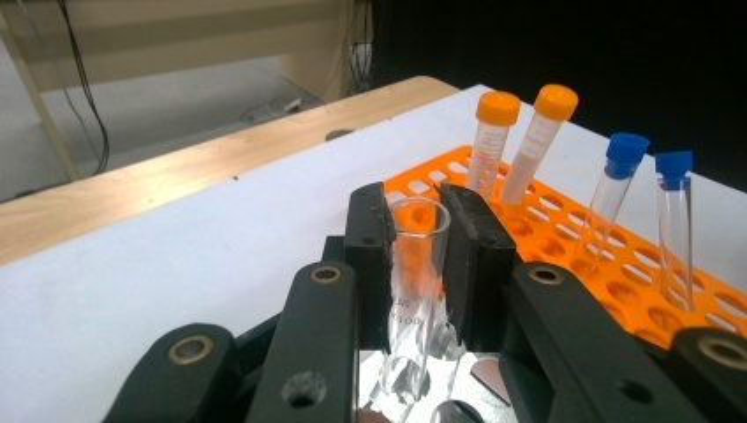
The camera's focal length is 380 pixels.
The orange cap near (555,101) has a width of 20 millimetres.
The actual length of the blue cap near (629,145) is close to 23 millimetres.
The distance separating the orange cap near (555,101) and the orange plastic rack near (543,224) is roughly 83 millimetres.
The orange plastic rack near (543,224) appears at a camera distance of 252 millimetres.
